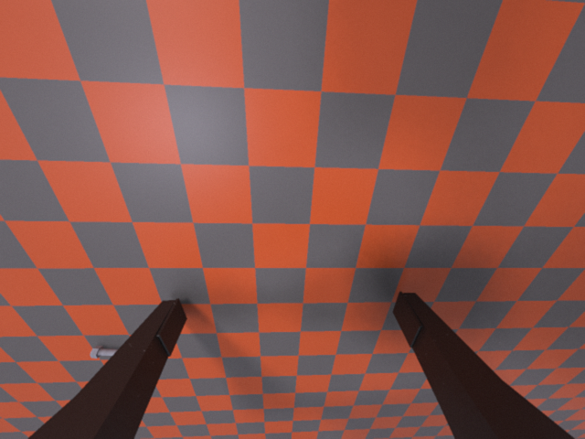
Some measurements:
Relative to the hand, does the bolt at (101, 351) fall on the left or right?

left

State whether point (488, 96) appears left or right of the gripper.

right

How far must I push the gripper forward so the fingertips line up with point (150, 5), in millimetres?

roughly 5 millimetres

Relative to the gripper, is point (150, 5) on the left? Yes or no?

yes

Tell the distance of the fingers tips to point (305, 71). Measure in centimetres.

roughly 8.7 centimetres

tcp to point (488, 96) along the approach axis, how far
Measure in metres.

roughly 0.006 metres

